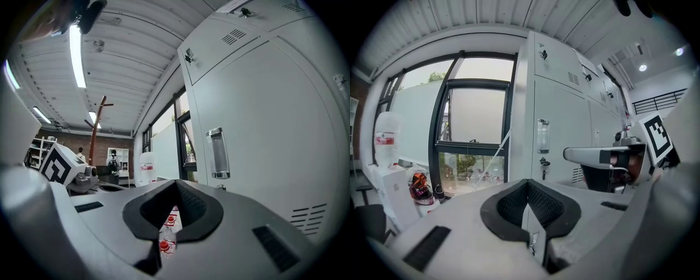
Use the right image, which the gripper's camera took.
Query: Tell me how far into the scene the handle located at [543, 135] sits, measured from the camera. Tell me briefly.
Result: Around 25.3 cm.
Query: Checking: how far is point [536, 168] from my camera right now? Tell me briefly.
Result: Roughly 24.2 cm from the viewpoint.
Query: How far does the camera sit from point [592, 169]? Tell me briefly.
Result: Depth: 12.3 cm.
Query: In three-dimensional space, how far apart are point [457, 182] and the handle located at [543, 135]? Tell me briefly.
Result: 134.3 cm or so.
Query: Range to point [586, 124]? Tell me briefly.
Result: Looks like 31.4 cm.
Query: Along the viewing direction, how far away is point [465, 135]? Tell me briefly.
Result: 94.3 cm from the camera.
